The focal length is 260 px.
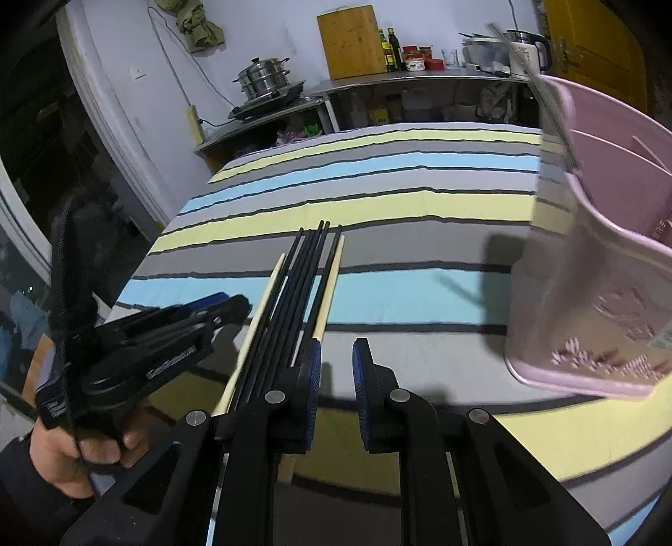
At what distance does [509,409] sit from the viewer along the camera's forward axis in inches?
4.07

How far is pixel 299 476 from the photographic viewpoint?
0.376 ft

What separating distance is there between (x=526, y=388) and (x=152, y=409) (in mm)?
282

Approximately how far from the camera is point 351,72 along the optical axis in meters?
1.043

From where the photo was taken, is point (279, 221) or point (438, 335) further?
point (279, 221)

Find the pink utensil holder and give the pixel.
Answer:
[597, 286]

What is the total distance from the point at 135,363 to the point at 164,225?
1.392 meters

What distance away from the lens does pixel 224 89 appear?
1.179 m

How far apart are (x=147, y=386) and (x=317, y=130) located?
1186mm

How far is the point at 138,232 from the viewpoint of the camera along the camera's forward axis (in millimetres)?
2317

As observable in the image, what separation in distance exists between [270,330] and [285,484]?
11.1 centimetres

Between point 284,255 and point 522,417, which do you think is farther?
point 284,255

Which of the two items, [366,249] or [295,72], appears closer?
[366,249]

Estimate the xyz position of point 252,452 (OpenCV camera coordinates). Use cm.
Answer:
(-2.1, 4.4, 5.3)

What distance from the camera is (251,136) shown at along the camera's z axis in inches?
47.22

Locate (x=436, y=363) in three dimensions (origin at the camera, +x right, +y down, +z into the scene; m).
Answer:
(0.059, 0.048, 0.136)

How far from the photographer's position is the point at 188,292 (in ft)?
0.825

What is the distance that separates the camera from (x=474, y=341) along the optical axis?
0.136m
